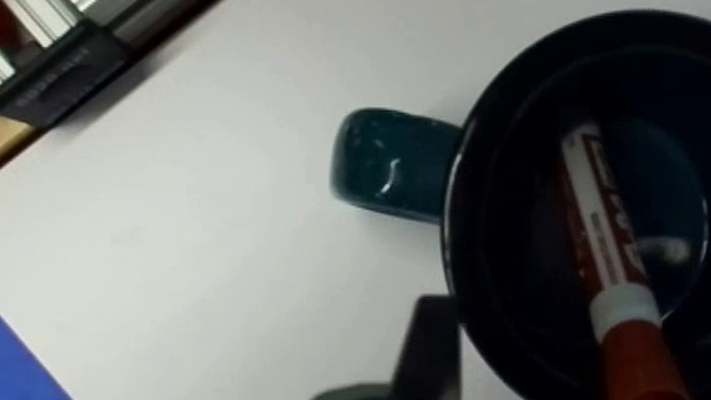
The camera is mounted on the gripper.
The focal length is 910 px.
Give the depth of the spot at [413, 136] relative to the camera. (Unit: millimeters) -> 252 millimeters
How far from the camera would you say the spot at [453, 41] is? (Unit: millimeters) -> 308 millimeters
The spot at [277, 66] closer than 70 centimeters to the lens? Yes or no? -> yes
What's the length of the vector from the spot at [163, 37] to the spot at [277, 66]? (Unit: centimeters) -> 3.7 centimeters
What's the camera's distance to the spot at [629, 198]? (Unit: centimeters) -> 27.6 centimeters
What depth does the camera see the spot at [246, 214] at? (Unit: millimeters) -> 310 millimeters
